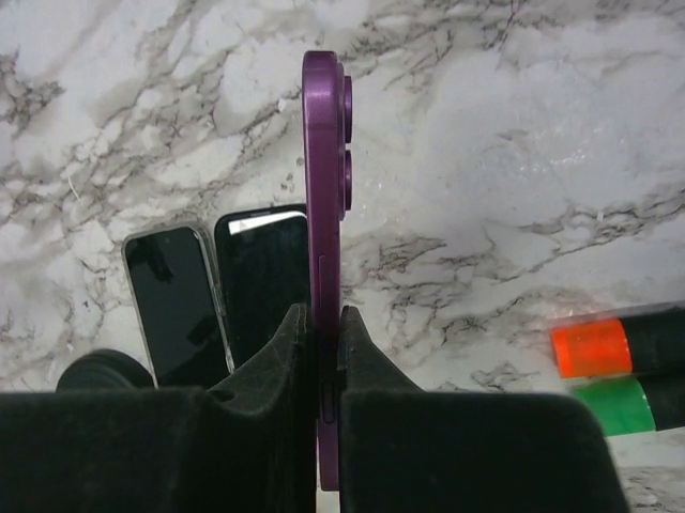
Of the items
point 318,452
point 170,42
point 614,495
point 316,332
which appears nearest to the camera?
point 614,495

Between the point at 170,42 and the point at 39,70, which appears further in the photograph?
the point at 39,70

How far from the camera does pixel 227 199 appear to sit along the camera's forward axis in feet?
0.929

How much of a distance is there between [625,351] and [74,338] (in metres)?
0.397

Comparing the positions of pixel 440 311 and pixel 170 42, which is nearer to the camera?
pixel 440 311

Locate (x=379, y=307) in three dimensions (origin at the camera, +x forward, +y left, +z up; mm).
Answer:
(258, -21, -29)

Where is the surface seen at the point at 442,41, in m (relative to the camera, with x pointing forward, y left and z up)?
(0.224, -0.052, 0.118)

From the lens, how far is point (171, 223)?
11.33 inches

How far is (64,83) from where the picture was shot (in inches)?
12.49

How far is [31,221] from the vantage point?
0.351 metres

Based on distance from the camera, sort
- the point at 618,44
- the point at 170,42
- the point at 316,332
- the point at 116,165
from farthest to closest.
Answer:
the point at 116,165 > the point at 170,42 > the point at 618,44 > the point at 316,332

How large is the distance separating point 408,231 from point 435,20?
0.115 metres

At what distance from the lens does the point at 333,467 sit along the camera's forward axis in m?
0.143

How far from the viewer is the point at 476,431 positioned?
31 mm

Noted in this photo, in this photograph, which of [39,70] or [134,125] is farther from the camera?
[39,70]

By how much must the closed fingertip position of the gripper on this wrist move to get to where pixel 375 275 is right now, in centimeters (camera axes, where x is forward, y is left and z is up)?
(10.7, -2.4, 1.0)

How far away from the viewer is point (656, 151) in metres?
0.200

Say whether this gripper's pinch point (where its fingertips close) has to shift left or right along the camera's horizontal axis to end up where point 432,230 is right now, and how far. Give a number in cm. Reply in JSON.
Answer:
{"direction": "right", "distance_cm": 5.6}

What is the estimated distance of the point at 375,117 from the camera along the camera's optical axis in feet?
0.795

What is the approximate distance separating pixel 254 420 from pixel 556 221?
8.39 inches

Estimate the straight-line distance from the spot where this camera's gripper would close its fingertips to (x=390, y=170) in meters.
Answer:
0.123

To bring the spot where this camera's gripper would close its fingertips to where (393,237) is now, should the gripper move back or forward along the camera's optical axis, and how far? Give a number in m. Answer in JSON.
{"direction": "forward", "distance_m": 0.100}

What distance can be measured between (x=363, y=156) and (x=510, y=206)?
8.7cm

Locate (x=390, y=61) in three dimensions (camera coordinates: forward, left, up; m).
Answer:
(0.235, -0.025, 0.112)

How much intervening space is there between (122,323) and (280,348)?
285mm

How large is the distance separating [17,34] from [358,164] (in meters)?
0.301

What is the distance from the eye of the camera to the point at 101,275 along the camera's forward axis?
13.08 inches
